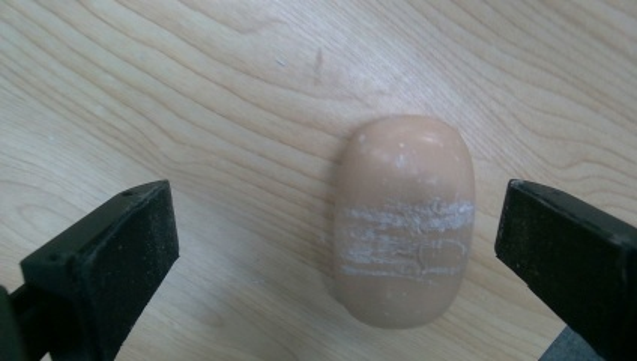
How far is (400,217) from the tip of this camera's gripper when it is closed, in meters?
0.03

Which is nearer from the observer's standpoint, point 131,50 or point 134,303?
point 134,303

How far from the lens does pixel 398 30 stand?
135 mm

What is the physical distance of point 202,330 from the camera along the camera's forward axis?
0.16 m

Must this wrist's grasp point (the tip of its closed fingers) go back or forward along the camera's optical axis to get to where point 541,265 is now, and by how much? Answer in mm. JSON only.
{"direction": "back", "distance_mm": 37}

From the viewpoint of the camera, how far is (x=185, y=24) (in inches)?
5.22

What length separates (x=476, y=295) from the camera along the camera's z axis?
0.528 ft

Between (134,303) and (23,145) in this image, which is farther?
(23,145)

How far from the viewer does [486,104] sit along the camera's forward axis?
5.66 inches

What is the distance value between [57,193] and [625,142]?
0.26m

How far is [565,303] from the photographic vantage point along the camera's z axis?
70 millimetres

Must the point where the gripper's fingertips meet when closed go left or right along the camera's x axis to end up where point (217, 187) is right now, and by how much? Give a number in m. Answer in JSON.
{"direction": "left", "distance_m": 0.054}

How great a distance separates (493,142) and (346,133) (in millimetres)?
67

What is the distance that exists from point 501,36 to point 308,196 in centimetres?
10.6

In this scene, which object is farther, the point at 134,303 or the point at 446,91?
the point at 446,91

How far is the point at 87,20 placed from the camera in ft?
0.43

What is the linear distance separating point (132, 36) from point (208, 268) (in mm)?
105

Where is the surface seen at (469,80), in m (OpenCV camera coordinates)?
(0.066, -0.043, 0.141)

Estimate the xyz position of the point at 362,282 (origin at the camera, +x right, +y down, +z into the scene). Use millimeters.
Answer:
(18, 41, 130)

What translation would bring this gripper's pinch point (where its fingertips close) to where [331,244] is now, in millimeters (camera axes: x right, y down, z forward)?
(-3, 23, 40)

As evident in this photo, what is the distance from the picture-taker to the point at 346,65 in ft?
0.45

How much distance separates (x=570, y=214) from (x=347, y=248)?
77mm

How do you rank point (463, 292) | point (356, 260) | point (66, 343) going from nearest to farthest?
point (66, 343) < point (356, 260) < point (463, 292)

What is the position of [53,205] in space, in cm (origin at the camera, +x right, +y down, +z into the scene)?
(-11.7, 1.1, 14.4)

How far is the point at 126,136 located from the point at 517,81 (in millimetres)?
171

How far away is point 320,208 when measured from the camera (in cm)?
14.9

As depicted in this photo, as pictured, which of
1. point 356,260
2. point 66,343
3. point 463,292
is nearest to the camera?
point 66,343
